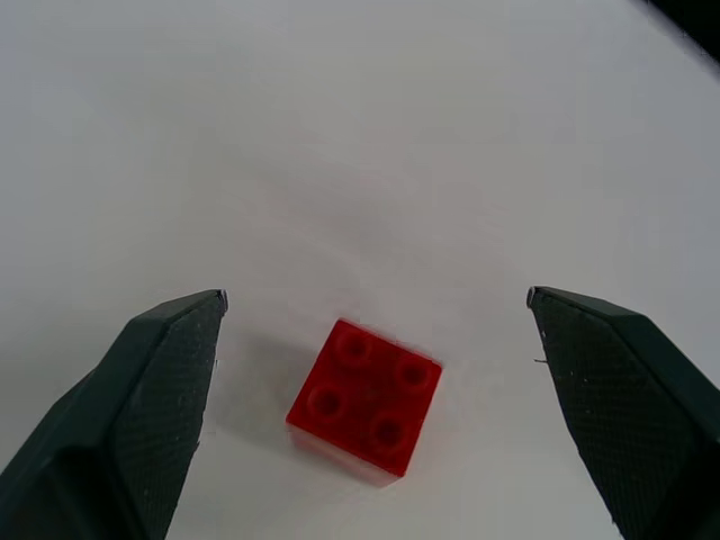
Jaw opening for the red cube (inches)? Just the number. -> 1.3
Please tell me the depth of the red cube as seen from the camera. Give it in inches. Just the number. -> 4.5
